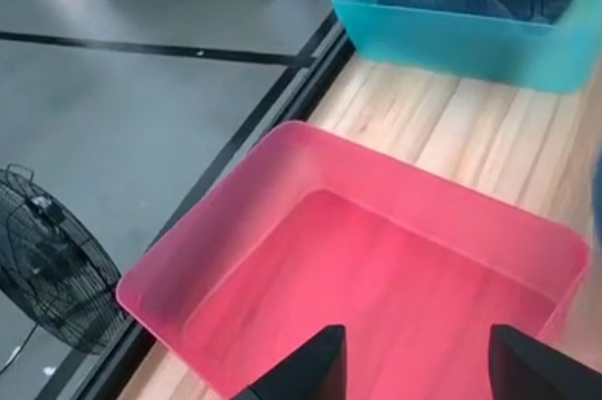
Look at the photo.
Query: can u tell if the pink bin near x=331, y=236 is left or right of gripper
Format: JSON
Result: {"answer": "left"}
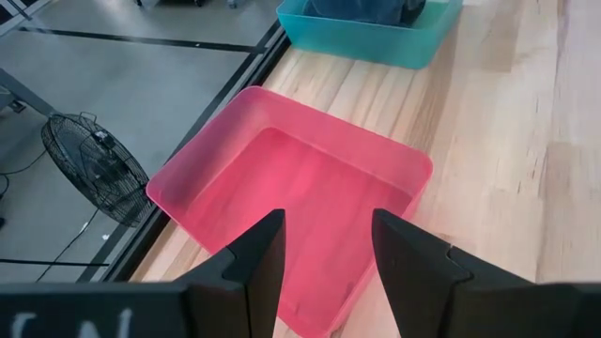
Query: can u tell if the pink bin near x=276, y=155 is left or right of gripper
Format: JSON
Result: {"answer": "left"}
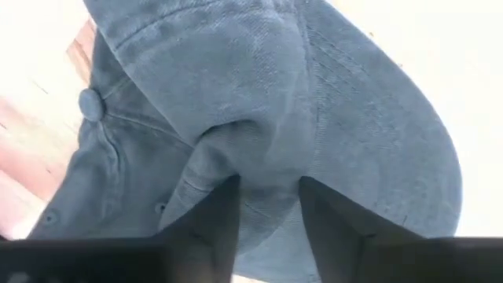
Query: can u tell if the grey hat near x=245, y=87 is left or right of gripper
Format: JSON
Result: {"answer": "left"}
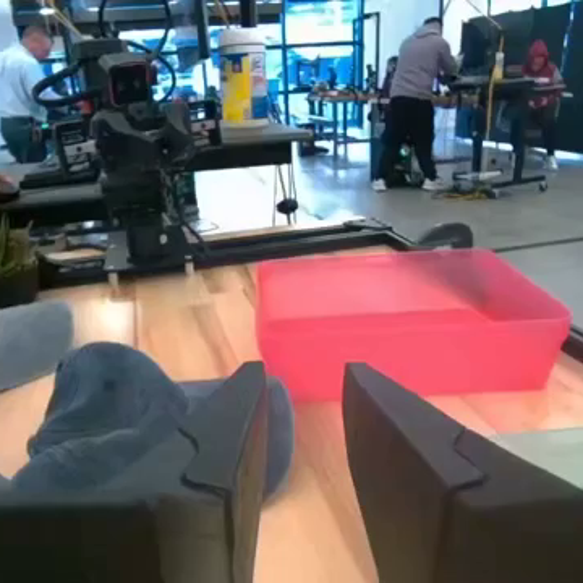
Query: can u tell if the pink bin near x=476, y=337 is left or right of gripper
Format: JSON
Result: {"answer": "right"}
